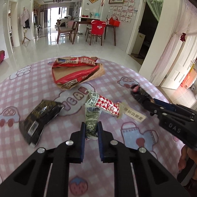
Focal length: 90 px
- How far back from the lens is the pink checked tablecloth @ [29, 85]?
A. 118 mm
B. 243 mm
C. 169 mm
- C.
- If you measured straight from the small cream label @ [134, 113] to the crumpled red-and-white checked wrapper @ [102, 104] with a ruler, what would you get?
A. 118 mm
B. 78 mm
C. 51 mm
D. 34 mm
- B.
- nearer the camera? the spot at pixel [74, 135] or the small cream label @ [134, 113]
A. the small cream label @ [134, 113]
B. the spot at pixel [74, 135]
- B.
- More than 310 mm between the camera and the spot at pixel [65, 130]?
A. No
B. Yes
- A.
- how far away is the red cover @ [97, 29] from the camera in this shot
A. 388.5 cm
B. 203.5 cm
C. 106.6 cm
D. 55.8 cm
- B.
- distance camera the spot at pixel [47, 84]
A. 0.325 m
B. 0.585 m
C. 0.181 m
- C.
